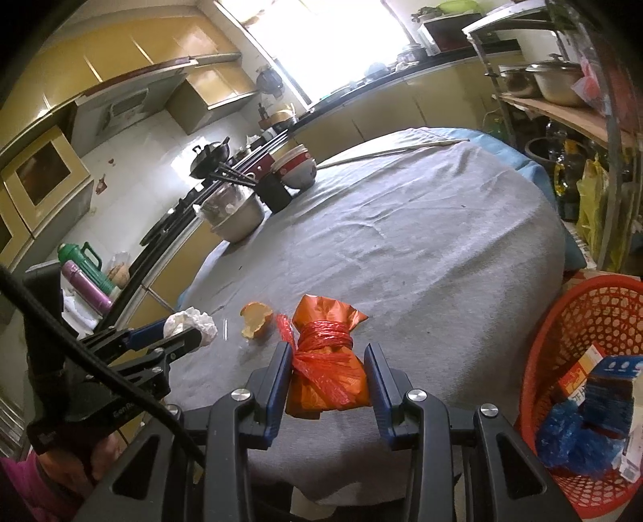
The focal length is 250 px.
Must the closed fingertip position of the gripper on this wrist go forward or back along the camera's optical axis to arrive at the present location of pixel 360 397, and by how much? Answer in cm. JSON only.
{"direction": "back", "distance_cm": 3.4}

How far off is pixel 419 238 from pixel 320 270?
0.458 feet

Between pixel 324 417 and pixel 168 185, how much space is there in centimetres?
164.9

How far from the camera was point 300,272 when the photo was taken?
36.7 centimetres

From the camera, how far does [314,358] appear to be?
0.108 meters

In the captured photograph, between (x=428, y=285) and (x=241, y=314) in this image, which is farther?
(x=241, y=314)

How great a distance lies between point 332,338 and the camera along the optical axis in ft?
0.383

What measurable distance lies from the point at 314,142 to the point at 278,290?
149.9cm

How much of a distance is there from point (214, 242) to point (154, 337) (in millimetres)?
797

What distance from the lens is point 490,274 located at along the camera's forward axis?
0.179 meters

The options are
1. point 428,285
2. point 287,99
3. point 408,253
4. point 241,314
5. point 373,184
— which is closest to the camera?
point 428,285

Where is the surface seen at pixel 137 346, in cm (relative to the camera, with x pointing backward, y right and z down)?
(-17.4, -17.2, 5.8)

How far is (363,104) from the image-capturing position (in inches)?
48.23

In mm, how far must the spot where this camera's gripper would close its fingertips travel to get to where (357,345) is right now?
99

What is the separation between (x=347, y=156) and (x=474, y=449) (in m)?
0.766

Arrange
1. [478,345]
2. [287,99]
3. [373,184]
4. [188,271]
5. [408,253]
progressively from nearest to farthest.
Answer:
1. [478,345]
2. [408,253]
3. [373,184]
4. [188,271]
5. [287,99]

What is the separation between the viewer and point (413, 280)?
23.3 centimetres

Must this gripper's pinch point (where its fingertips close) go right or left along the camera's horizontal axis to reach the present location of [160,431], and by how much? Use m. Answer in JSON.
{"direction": "left", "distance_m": 0.051}

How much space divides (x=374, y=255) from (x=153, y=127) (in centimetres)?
184.3

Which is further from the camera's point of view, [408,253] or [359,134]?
[359,134]

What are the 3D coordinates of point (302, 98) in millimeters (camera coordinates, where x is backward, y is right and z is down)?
(-1736, -203, -1638)

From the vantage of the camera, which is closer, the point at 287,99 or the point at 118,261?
the point at 118,261

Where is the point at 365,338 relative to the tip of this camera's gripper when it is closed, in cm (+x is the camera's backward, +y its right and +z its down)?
(-9.2, 3.6, 1.4)

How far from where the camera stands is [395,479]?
0.481 feet

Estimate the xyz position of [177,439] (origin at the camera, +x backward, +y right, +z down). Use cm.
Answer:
(-5.3, -4.5, 4.7)

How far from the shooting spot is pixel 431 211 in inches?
11.37

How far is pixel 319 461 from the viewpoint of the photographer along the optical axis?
0.160 m
